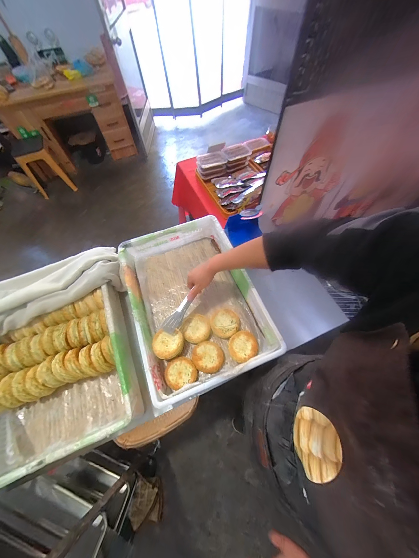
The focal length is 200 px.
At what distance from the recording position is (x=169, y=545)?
101.8cm

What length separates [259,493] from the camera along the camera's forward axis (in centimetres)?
115.1

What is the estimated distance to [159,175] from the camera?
2488 millimetres

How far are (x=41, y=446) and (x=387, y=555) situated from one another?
80.2cm

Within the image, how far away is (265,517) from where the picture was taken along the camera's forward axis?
1.102 meters

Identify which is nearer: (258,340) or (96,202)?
(258,340)

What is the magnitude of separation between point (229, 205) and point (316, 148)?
0.441 m

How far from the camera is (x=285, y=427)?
15.08 inches

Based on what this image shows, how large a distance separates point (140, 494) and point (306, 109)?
1717 mm

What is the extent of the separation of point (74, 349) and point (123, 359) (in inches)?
6.38

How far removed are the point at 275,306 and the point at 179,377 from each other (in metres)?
1.331

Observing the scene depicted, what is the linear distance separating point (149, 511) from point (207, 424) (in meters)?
0.468

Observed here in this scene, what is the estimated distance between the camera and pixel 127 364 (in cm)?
62.1

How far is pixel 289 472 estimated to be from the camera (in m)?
0.354

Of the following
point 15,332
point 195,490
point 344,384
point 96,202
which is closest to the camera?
point 344,384

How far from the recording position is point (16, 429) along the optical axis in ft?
1.927

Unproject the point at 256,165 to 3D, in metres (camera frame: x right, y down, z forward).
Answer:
(0.299, -0.728, 1.248)

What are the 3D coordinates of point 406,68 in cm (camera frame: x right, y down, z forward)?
(55.4, -59.2, 54.9)

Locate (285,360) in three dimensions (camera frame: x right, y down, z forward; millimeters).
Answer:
(237, 256, 611)

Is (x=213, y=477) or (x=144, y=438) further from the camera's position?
(x=213, y=477)

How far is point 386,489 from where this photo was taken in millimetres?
176

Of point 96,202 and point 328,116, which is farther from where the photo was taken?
point 96,202

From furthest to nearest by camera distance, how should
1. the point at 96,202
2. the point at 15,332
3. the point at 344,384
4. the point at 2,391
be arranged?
1. the point at 96,202
2. the point at 15,332
3. the point at 2,391
4. the point at 344,384
